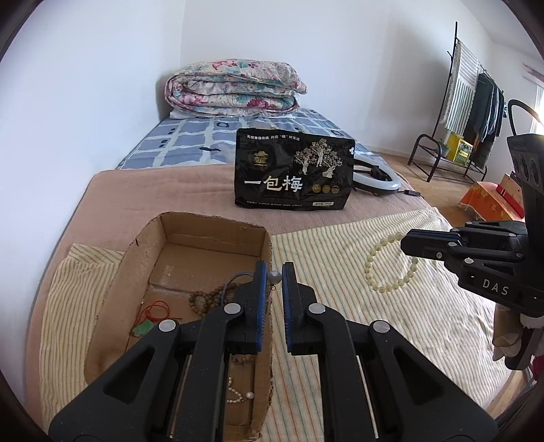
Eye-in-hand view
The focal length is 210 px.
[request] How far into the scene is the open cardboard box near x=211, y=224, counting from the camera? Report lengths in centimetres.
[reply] About 28.1 centimetres.
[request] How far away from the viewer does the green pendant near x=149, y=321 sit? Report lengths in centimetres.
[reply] The green pendant near x=149, y=321 sits about 20.0 centimetres away.
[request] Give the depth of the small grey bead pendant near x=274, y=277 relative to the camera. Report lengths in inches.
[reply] I'd estimate 4.6 inches.
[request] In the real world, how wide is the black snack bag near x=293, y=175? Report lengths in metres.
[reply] roughly 0.153 metres
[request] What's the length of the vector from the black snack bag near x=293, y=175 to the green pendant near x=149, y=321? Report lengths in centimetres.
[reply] approx 34.2 centimetres
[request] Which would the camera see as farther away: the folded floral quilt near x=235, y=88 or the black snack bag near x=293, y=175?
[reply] The folded floral quilt, I'd say.
